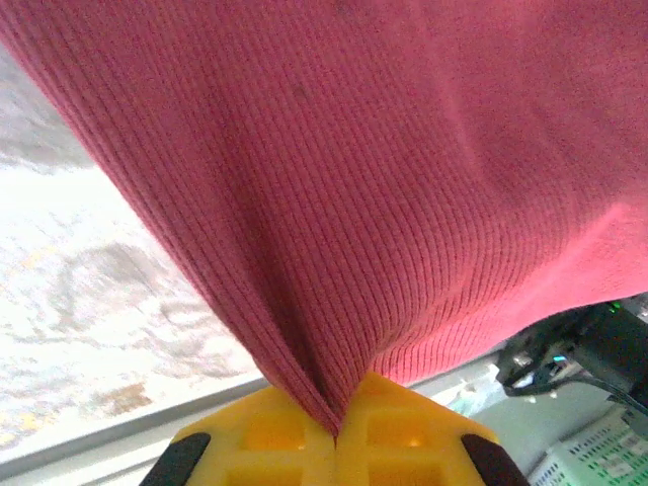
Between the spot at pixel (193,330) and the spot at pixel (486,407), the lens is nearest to the spot at pixel (193,330).
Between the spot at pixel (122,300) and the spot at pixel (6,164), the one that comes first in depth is the spot at pixel (6,164).
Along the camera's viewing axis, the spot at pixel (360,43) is 10.5 cm out.
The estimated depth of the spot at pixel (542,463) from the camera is 60.7 cm.
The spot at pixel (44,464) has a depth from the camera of 16.6 cm.
